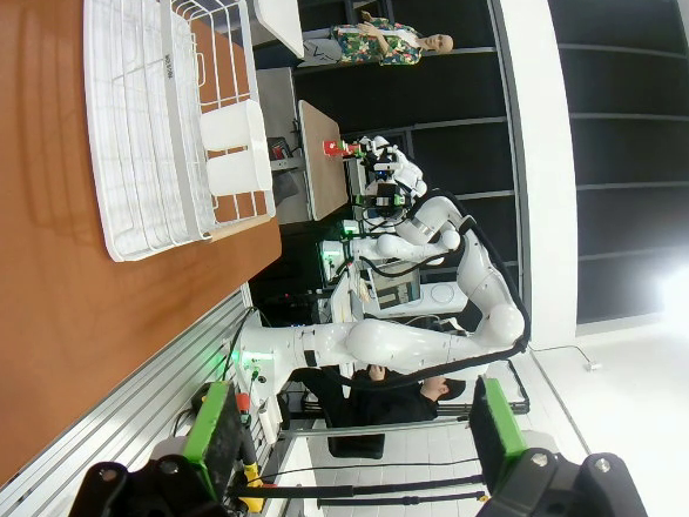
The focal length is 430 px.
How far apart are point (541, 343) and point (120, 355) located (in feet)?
15.674

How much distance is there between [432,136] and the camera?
4347 mm

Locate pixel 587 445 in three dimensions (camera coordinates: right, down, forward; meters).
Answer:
(1.817, 1.388, 2.606)

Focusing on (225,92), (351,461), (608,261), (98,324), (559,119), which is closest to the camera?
(98,324)

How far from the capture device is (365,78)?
4294 millimetres

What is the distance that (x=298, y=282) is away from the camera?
2262 mm

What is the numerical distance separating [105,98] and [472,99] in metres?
4.312

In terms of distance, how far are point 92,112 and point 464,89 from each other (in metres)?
4.346

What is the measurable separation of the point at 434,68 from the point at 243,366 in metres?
4.061

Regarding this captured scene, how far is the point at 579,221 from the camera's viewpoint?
4.191 metres

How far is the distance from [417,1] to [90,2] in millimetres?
4579

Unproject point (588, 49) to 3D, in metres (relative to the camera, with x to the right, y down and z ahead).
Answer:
(2.630, -2.289, 3.706)

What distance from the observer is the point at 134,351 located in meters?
0.515

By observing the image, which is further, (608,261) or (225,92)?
(608,261)

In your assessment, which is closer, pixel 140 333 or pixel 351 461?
pixel 140 333

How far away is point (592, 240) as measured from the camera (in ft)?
13.819

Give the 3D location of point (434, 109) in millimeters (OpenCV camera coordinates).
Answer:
(951, -1579, 4270)

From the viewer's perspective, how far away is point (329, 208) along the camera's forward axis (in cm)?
231.9

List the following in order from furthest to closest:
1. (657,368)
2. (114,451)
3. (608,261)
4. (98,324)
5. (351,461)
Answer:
(608,261) → (657,368) → (351,461) → (114,451) → (98,324)

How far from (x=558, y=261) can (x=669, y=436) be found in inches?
89.67

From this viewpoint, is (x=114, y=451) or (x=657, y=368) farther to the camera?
(x=657, y=368)

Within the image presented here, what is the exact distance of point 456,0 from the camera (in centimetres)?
399.3

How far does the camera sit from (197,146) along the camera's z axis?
2.362 ft
